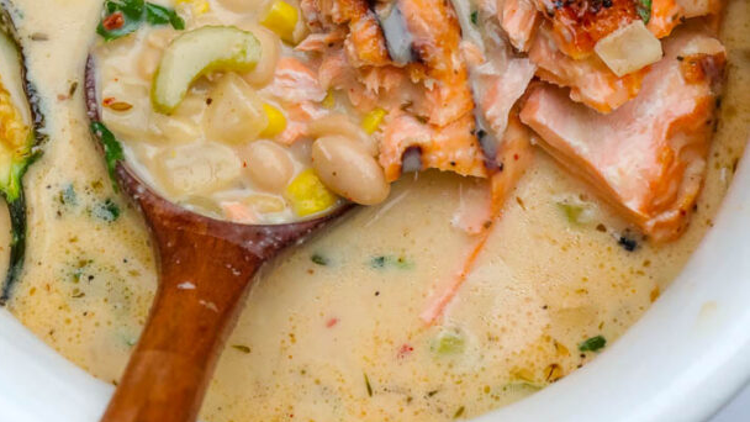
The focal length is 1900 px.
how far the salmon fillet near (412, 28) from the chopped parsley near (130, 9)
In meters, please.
0.049
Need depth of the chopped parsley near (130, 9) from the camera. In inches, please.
13.0
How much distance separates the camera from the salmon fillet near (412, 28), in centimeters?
32.2
